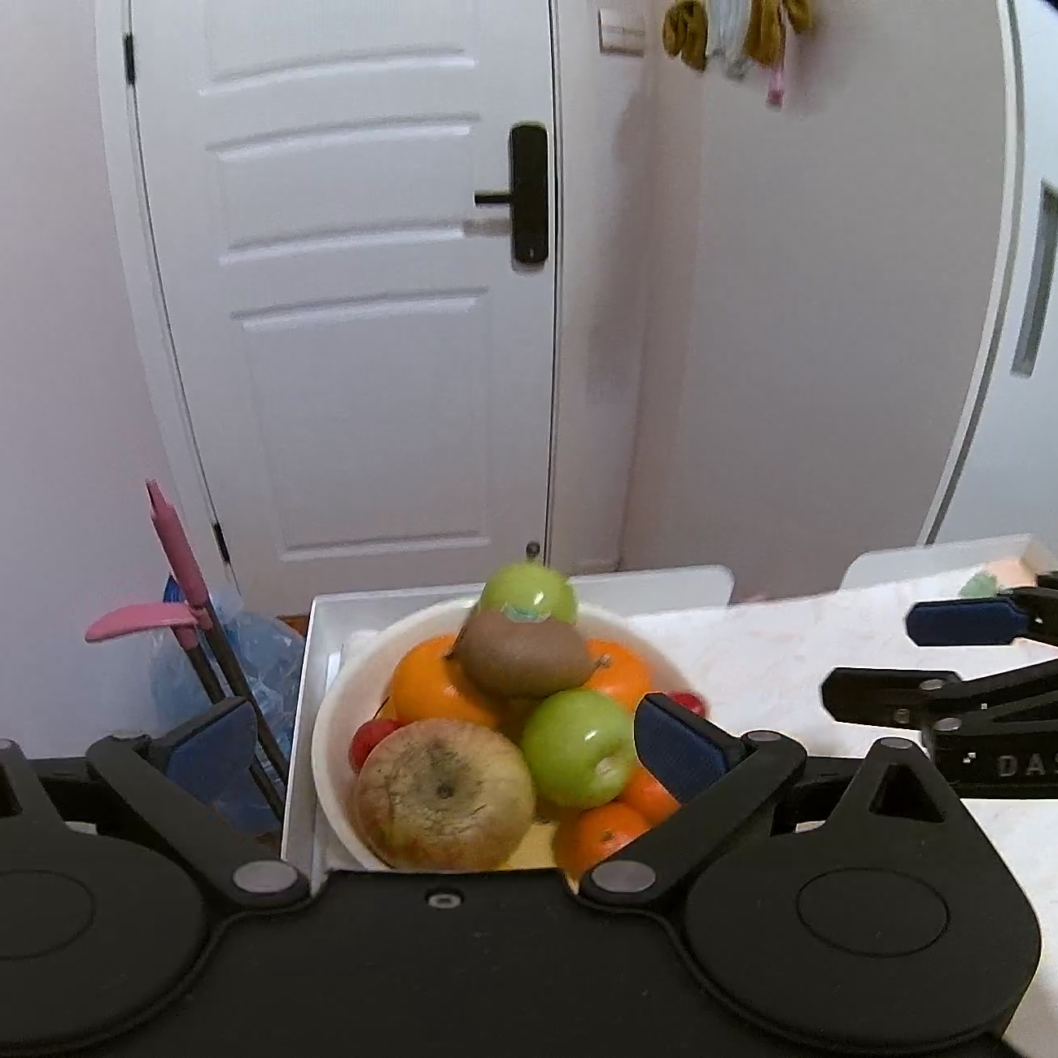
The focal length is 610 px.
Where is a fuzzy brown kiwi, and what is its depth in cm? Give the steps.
Pixel: (509, 659)
Edge pixels: (452, 648), (593, 665)
Size in pixels = sqrt((593 - 452)^2 + (665 - 648)^2) = 142 px
Physical size ≈ 6.2 cm
Depth = focal length * physical size / size in pixels = 610 * 6.2 / 142 = 26.6 cm
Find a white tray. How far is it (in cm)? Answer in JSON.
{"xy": [311, 846], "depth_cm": 24.1}
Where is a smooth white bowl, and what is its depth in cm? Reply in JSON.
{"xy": [356, 692], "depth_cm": 30.2}
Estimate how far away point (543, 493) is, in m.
1.314
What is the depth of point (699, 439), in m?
0.948
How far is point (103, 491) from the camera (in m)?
0.892
